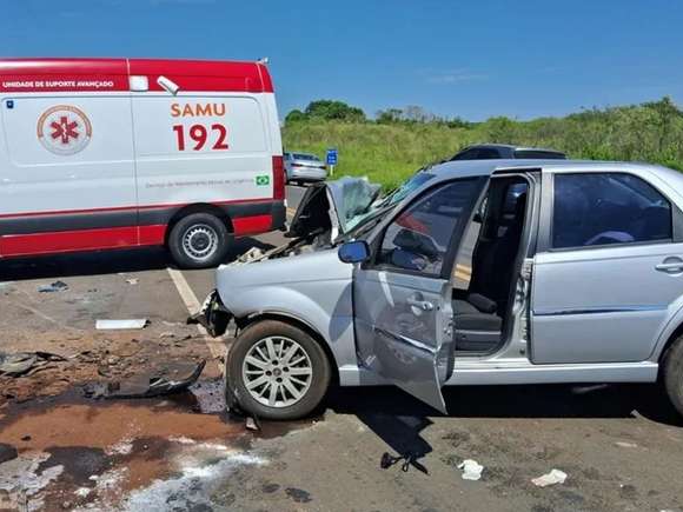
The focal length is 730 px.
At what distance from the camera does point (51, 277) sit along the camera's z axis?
32.4 feet

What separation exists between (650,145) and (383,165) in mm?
14893

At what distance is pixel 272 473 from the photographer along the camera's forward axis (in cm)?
404

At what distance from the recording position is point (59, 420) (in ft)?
15.6

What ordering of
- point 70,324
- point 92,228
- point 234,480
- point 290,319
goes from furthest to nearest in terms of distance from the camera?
point 92,228, point 70,324, point 290,319, point 234,480

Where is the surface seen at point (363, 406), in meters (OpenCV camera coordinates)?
(0.15, 1.03, 5.05)

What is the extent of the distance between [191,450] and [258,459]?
428mm

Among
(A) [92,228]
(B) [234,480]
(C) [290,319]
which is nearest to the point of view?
(B) [234,480]

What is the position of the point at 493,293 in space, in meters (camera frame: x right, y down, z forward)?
(1.06, 0.26, 5.19)

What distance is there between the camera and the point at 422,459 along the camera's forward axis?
14.0ft

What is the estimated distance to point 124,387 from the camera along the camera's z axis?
17.6 feet

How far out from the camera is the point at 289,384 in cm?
470

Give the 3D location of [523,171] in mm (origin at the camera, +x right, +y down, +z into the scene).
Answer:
(1153, -539, 4730)

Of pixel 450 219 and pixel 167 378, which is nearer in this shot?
pixel 450 219

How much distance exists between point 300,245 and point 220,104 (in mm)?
5025

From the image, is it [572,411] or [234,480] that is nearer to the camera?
[234,480]

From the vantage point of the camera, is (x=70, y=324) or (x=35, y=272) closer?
(x=70, y=324)

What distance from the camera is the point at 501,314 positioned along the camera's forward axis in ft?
16.1

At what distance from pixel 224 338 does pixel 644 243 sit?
368cm

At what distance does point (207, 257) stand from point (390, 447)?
6.37 metres

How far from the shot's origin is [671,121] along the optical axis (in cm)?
2817

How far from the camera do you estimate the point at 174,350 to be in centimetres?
635

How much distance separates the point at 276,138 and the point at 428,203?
5.97 m
